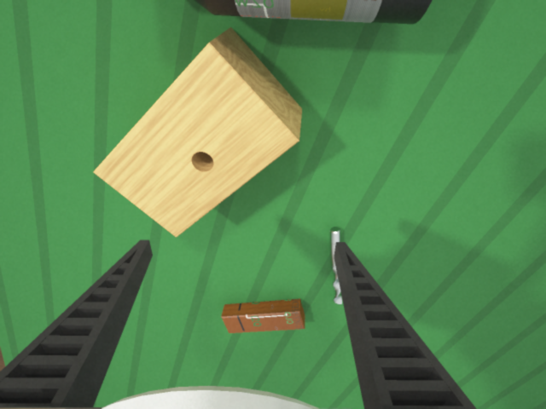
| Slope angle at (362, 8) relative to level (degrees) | 53 |
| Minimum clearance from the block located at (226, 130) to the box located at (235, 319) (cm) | 9.8 |
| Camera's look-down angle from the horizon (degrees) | 55 |
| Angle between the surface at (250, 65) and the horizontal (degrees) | 90 |
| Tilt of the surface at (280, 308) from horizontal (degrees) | 89 |
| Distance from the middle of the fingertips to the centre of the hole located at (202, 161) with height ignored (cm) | 3.1 |
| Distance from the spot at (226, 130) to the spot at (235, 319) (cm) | 16.1 |
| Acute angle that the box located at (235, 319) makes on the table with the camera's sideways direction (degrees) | 13 |
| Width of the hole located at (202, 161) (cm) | 1.0 |
